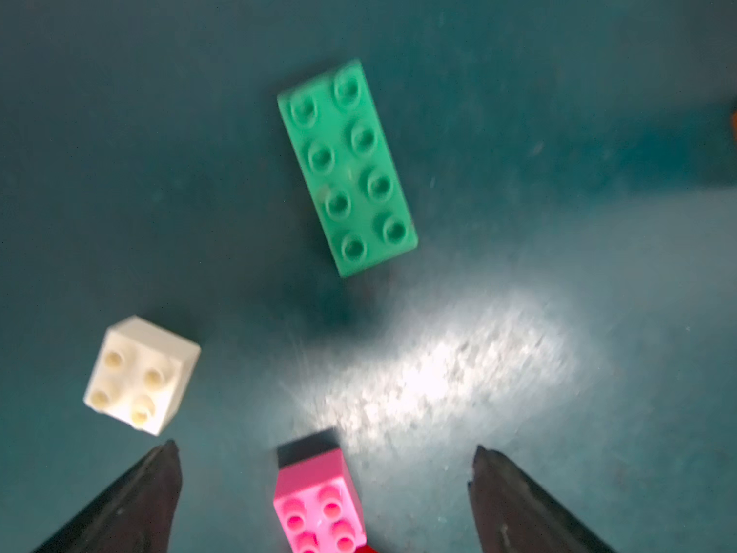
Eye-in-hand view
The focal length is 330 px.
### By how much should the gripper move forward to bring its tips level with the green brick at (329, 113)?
about 6.7 cm

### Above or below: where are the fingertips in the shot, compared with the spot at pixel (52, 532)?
above

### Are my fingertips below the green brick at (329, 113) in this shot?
yep

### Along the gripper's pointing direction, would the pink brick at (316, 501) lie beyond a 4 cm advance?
nope

